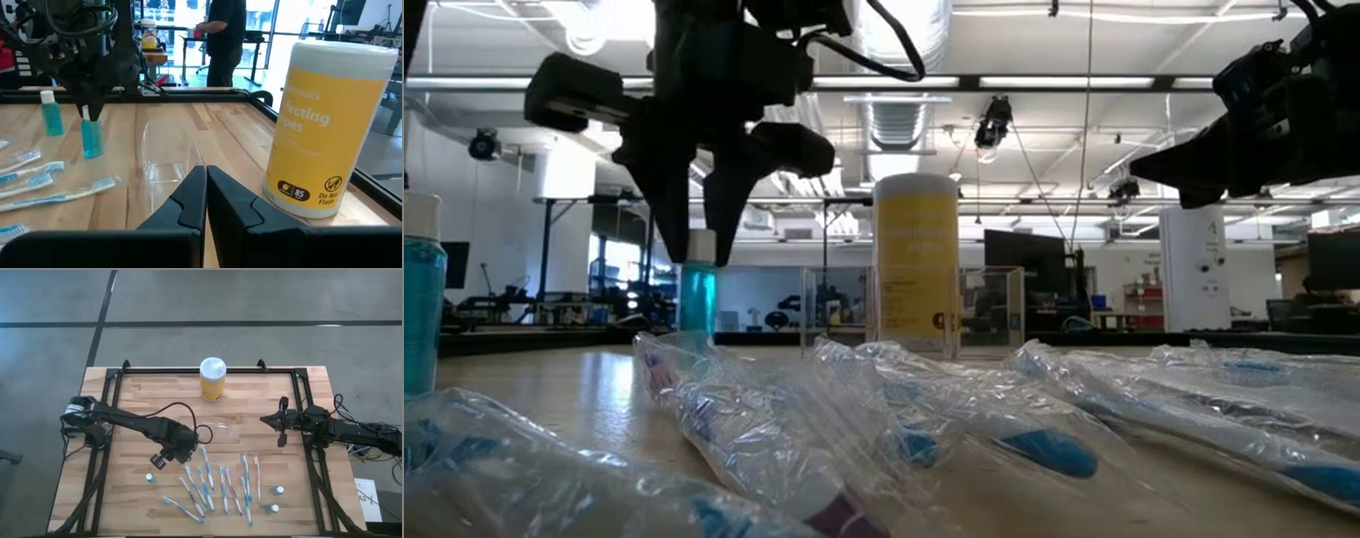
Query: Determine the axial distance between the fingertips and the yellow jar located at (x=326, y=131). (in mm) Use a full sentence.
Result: The gripper's remaining advance to be level with the yellow jar located at (x=326, y=131) is 162 mm.
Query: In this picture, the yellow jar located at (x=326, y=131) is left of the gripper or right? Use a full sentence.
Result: Relative to the gripper, the yellow jar located at (x=326, y=131) is on the right.
